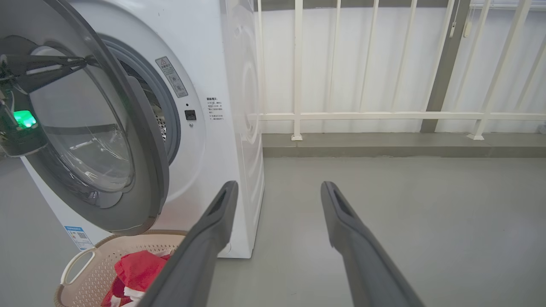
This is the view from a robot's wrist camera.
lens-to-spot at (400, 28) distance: 1065 mm
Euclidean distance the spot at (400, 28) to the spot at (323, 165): 819 mm
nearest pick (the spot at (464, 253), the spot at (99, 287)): the spot at (99, 287)
